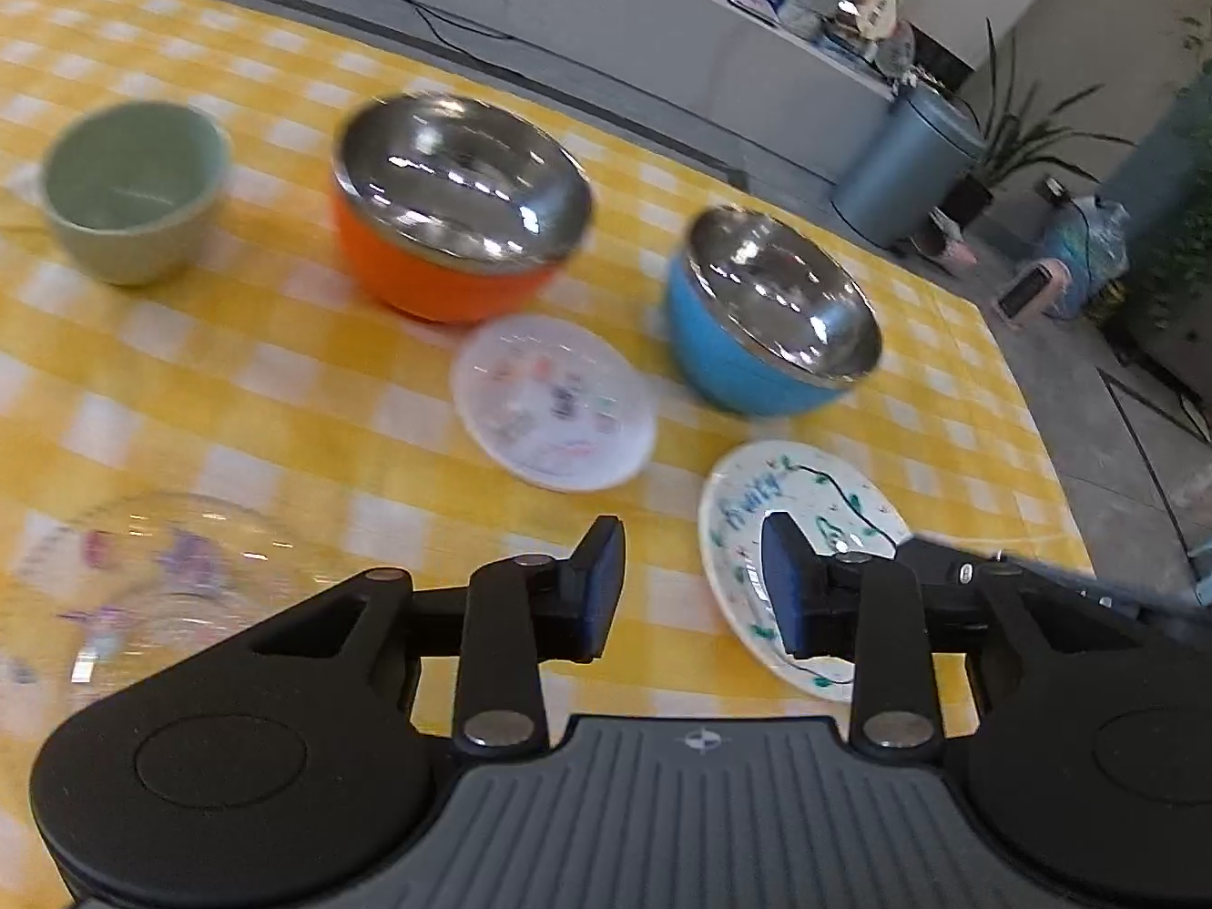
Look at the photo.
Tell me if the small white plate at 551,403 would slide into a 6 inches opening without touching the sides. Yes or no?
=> Yes.
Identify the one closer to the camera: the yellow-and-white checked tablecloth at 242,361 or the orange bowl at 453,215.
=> Closer: the yellow-and-white checked tablecloth
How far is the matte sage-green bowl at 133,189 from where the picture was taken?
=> Depth: 22.4 centimeters.
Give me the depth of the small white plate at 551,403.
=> Somewhere near 30.6 centimeters.
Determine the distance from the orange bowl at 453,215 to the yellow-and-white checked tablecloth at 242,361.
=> They're about 12.1 centimeters apart.
